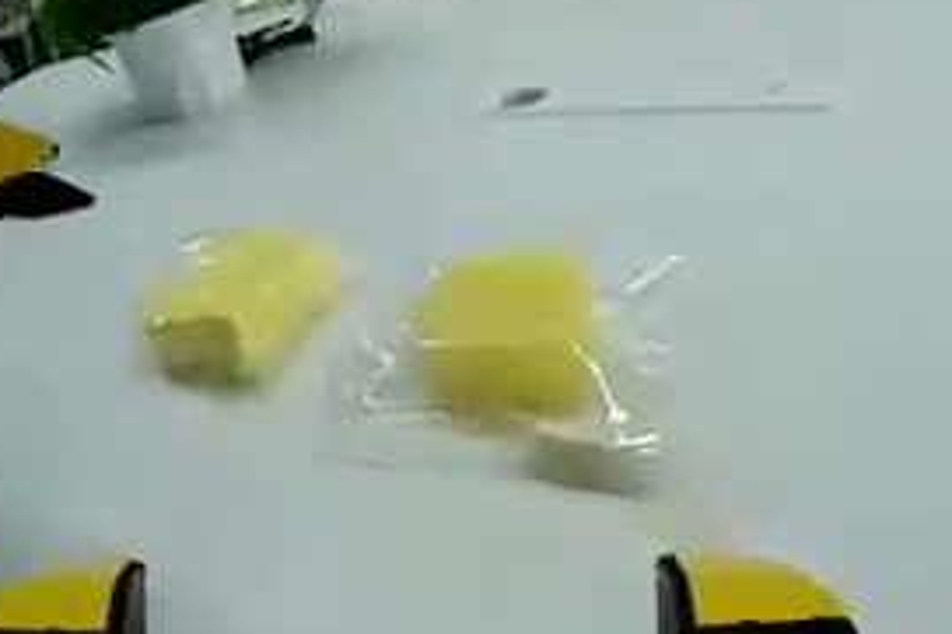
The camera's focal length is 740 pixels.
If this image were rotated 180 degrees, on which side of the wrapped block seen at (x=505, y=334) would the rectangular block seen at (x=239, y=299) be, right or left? Right
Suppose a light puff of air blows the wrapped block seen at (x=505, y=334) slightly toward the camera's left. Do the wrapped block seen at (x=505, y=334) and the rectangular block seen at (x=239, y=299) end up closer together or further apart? Closer together
